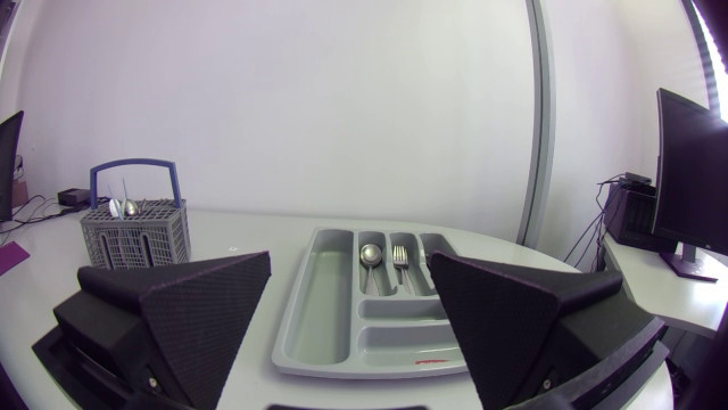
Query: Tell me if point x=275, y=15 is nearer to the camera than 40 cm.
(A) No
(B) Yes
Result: (A) No
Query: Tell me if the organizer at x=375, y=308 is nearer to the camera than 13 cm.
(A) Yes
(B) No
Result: (B) No
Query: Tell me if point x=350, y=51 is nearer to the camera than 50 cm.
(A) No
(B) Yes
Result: (A) No
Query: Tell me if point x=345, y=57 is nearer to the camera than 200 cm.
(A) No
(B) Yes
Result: (B) Yes
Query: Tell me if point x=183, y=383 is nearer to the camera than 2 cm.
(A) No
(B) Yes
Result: (A) No
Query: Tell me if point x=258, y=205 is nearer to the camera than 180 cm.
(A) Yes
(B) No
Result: (A) Yes
